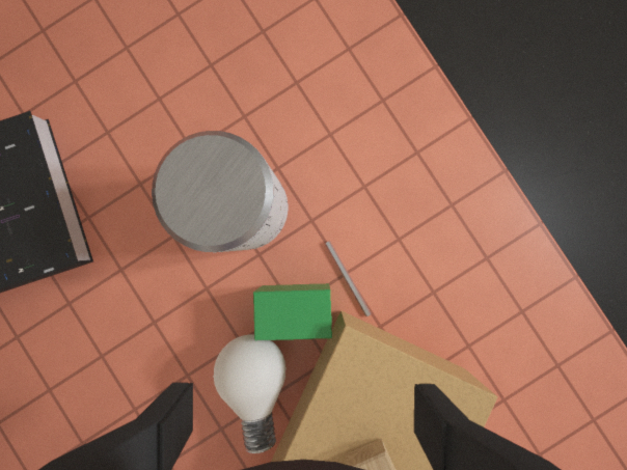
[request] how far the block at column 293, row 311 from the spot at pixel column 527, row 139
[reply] 40.6 inches
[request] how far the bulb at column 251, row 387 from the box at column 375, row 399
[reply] 3.5 inches
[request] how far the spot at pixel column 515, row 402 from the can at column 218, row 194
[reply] 12.0 inches
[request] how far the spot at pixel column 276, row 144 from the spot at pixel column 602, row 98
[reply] 44.9 inches
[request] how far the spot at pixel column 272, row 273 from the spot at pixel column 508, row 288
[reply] 8.1 inches
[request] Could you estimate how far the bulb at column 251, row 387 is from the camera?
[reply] 10.7 inches
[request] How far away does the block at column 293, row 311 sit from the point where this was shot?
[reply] 11.1 inches
